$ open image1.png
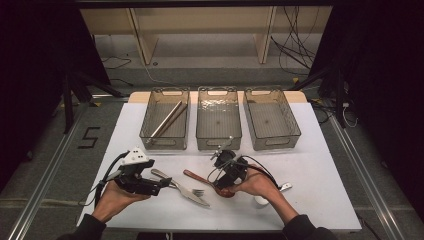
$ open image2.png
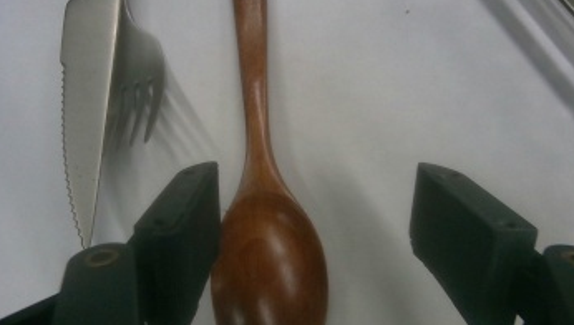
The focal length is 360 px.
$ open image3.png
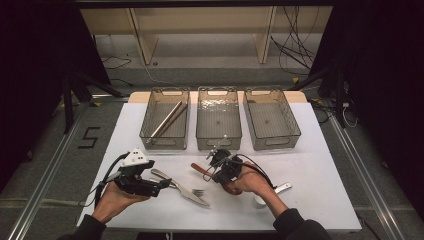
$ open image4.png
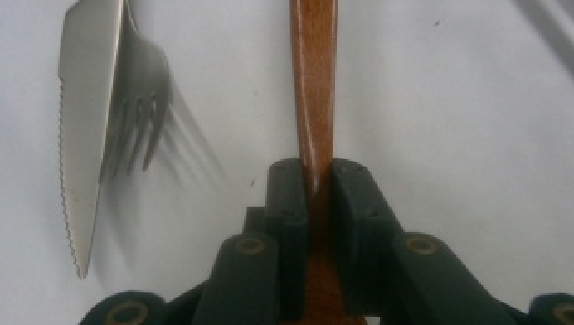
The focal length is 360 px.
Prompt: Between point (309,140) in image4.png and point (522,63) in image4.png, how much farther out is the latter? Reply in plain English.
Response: The range offset of point (522,63) in image4.png beyond point (309,140) in image4.png is 3.2 cm.

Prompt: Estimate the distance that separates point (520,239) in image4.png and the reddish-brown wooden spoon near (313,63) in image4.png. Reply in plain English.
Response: The actual distance between point (520,239) in image4.png and the reddish-brown wooden spoon near (313,63) in image4.png is close to 9.3 cm.

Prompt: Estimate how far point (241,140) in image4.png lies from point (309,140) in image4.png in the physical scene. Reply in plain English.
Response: The distance from point (309,140) in image4.png to point (241,140) in image4.png is 4.5 cm.

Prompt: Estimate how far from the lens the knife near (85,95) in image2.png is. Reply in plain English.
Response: The depth at the knife near (85,95) in image2.png is 13.4 cm.

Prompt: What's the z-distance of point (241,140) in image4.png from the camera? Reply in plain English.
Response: From where the picture was taken, point (241,140) in image4.png is about 13.4 cm away.

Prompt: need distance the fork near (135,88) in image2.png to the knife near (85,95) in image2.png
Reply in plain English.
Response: The estimated distance from the knife near (85,95) in image2.png to the fork near (135,88) in image2.png is 1.9 cm.

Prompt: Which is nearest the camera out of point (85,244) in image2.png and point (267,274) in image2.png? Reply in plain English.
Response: Measured from the camera, the closer of point (85,244) in image2.png and point (267,274) in image2.png is point (267,274) in image2.png.

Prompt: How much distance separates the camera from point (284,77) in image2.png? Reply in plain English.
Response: The distance from the camera to point (284,77) in image2.png is 14.6 cm.

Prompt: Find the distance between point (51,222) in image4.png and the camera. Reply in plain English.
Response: The estimated depth of point (51,222) in image4.png from the camera is 13.7 cm.

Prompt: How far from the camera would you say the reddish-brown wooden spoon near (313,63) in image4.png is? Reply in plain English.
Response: From where the picture was taken, the reddish-brown wooden spoon near (313,63) in image4.png is about 9.3 cm away.

